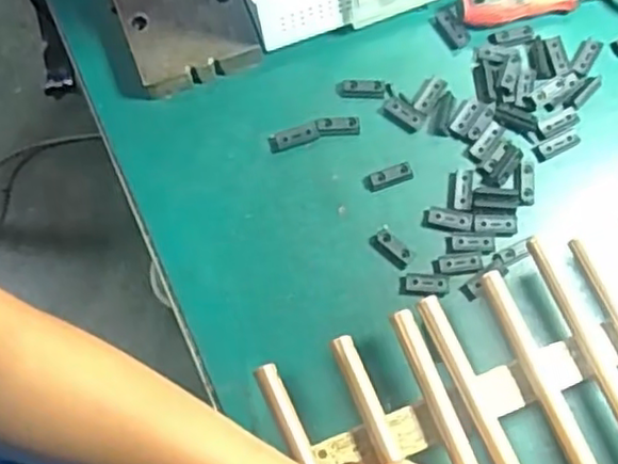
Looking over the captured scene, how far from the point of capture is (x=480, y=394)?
0.489 metres

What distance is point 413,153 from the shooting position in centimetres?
60.7

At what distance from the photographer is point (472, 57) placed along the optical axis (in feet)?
2.050

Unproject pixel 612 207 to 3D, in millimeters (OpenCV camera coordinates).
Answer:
(251, -20, 570)

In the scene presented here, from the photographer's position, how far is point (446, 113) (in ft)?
1.993

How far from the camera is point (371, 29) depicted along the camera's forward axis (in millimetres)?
639

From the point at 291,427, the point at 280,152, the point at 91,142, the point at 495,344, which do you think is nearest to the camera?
the point at 291,427

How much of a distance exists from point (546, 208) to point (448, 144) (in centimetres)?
9.8

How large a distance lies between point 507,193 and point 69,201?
1201 mm

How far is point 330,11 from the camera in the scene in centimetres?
60.4

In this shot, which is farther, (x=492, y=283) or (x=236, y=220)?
(x=236, y=220)

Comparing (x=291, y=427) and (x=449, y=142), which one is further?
(x=449, y=142)

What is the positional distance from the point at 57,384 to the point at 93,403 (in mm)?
20

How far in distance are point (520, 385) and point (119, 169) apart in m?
0.383

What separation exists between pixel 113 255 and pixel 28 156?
0.337m

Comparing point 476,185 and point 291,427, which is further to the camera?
point 476,185

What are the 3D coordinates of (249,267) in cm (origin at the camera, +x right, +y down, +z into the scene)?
(-4.7, 3.0, 59.5)

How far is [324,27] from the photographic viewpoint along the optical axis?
62.1 centimetres

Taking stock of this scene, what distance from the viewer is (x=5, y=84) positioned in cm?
165.6

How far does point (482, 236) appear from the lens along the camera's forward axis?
0.571 metres

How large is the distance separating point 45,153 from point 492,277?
129.5cm

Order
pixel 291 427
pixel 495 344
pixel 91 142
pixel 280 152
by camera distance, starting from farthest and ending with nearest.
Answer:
pixel 91 142 → pixel 280 152 → pixel 495 344 → pixel 291 427

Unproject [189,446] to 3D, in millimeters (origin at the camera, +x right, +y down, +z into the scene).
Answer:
(-65, 118, 390)
